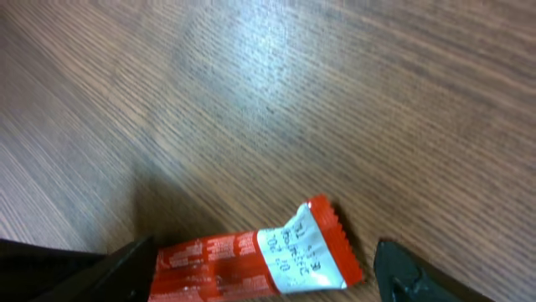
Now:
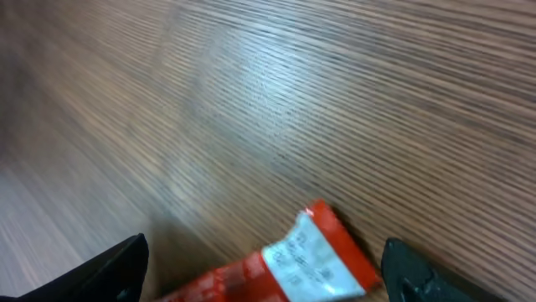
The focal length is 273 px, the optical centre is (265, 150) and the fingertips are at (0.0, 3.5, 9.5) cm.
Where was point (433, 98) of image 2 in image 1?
[419, 61]
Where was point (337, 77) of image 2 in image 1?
[330, 35]
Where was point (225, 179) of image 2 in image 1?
[211, 131]
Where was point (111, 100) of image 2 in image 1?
[95, 45]
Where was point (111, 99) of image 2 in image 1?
[95, 44]
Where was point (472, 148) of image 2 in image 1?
[450, 111]
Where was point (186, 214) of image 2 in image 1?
[170, 165]
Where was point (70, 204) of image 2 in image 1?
[46, 152]
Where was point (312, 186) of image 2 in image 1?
[297, 140]
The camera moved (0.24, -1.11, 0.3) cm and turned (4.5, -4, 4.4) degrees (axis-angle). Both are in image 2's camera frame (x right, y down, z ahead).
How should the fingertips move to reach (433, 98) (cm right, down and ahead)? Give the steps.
In image 1: (419, 61)
Lens distortion: small
With the camera's turn undone = (419, 61) rotated by (-4.5, 4, -4.4) degrees = (434, 69)
Shift in y = 69 - 98 = -29 px
Pixels from centre = 69 - 150 = -81 px
Depth = (focal length * move down - pixels from centre * move ahead) / shift = (273 * (-1.11) - (-81) * 0.3) / (-29) = (-303.03 - (-24.3)) / (-29) = -278.73 / (-29) = 9.6 cm
Right of the camera = (x - centre x) * depth / focal length = (433 - 265) * 9.6 / 273 = 5.9 cm
Down from the camera = (y - centre y) * depth / focal length = (98 - 150) * 9.6 / 273 = -1.8 cm
From the fingertips = (right, down, depth) - fingertips = (5.9, -1.8, 9.6) - (0.0, 3.5, 9.5) = (5.9, -5.3, 0.1) cm
Would closing now pinch that exact spot? no
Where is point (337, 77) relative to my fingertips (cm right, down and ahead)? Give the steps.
In image 1: (330, 35)
Lens distortion: small
With the camera's turn undone = (330, 35) rotated by (-4.5, 4, -4.4) degrees = (340, 52)
Shift in y = 52 - 77 = -25 px
Pixels from centre = 52 - 150 = -98 px
Depth = (focal length * move down - pixels from centre * move ahead) / shift = (273 * (-1.11) - (-98) * 0.3) / (-25) = (-303.03 - (-29.4)) / (-25) = -273.63 / (-25) = 10.9 cm
Right of the camera = (x - centre x) * depth / focal length = (337 - 265) * 10.9 / 273 = 2.9 cm
Down from the camera = (y - centre y) * depth / focal length = (77 - 150) * 10.9 / 273 = -2.9 cm
From the fingertips = (right, down, depth) - fingertips = (2.9, -2.9, 10.9) - (0.0, 3.5, 9.5) = (2.9, -6.4, 1.4) cm
Would closing now pinch that exact spot? no
